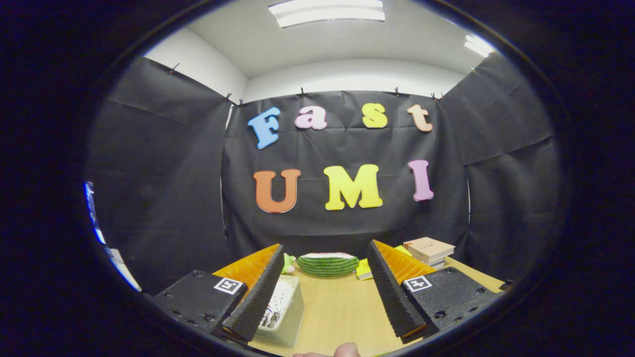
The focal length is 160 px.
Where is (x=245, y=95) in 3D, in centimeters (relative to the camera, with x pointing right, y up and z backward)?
(-82.2, 105.2, -133.5)

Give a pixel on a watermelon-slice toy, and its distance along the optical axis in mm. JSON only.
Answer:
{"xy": [327, 264], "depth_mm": 608}

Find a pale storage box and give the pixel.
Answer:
(286, 311)

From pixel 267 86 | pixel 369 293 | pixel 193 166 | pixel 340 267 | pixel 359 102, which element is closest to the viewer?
pixel 369 293

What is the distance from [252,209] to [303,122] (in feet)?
2.541

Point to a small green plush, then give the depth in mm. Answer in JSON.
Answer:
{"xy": [288, 262], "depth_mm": 679}

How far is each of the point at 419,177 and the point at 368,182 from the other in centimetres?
35.0

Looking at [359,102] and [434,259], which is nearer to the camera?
[434,259]

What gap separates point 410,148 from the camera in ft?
3.071

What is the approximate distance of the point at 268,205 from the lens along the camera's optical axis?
98.5 cm

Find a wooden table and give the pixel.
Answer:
(342, 307)

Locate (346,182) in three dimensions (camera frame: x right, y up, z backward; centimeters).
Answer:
(14.5, -1.5, -96.7)

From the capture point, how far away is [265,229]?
0.947 m

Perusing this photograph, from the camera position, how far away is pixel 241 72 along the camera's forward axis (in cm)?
124.7

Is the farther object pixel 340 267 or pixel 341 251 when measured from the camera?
pixel 341 251

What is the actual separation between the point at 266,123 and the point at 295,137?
0.925 ft

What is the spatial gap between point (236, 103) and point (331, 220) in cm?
142.2

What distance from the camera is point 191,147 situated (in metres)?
0.762

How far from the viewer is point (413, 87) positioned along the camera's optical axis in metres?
0.996

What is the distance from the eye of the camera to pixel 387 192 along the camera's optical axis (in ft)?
3.032

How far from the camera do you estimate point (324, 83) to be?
45.43 inches
